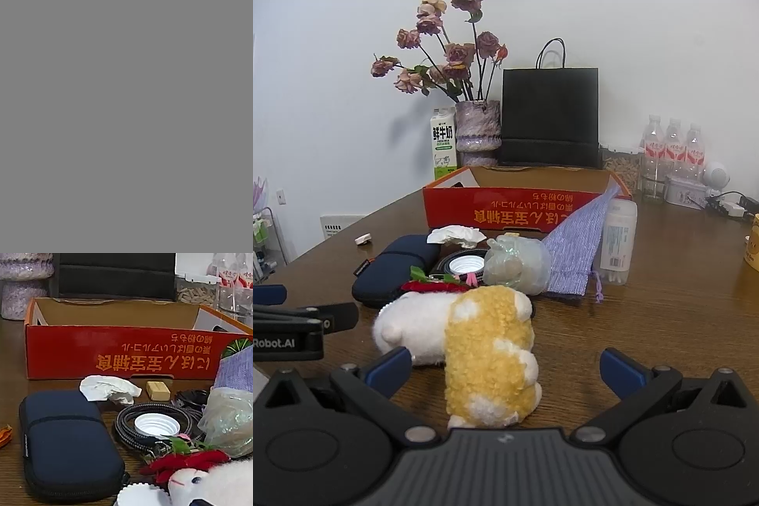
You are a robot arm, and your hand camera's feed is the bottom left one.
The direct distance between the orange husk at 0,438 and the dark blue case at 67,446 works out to 7.0 centimetres.
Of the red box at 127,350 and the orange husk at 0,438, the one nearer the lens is the orange husk.
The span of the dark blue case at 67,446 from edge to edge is 6.9 centimetres.
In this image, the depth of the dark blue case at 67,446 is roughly 25.2 centimetres.
